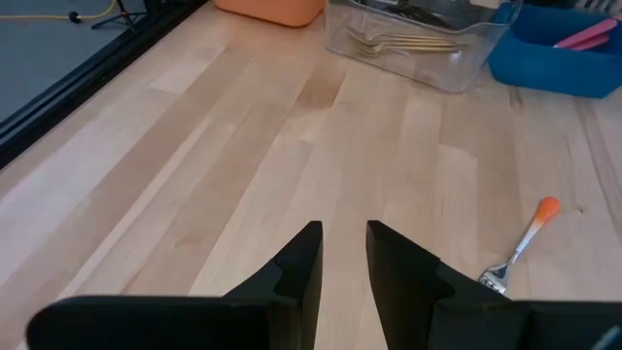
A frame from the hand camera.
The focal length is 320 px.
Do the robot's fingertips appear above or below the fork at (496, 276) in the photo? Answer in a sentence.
The robot's fingertips appear above the fork at (496, 276) in the photo.
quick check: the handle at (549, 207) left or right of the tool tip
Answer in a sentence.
In this image, the handle at (549, 207) sits on the gripper's right.
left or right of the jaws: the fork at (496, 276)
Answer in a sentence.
Compared with the jaws, the fork at (496, 276) is off to the right.
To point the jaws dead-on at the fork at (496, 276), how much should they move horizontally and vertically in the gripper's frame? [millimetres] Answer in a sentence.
The in-plane displacement from the gripper axis to the fork at (496, 276) amounts to 154mm right and 124mm down.
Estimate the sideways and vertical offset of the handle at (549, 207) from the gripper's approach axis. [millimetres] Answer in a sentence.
To line the gripper up with the handle at (549, 207) in its own frame, it should move 241mm right and 88mm down.
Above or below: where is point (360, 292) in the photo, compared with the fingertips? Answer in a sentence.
In the photo, point (360, 292) is below the fingertips.
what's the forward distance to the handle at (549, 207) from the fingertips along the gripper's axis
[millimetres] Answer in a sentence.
The along-axis distance from the fingertips to the handle at (549, 207) works out to 206mm.
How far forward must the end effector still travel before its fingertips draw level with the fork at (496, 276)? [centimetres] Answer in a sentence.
The fingertips would draw level with the fork at (496, 276) after a forward move of 13.8cm.
